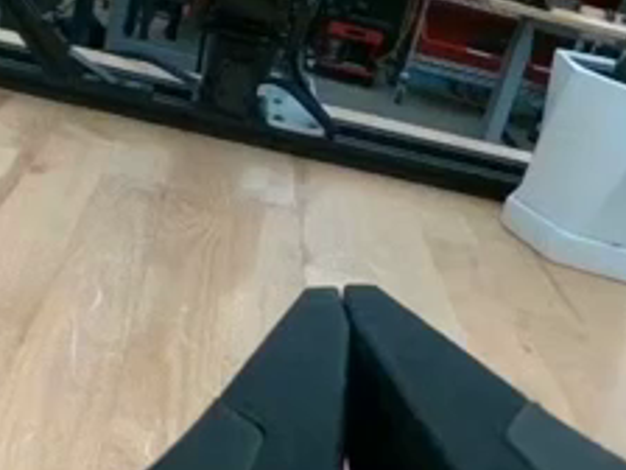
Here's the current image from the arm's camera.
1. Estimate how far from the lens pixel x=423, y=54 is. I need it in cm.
~379.2 centimeters.
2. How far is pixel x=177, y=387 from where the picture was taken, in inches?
~15.9 inches.
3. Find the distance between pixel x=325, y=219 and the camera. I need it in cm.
~62.6 centimeters.
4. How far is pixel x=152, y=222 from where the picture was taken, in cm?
~55.0 centimeters.
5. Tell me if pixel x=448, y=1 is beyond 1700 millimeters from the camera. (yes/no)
Yes.
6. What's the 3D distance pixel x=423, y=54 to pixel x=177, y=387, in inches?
~138.8 inches.
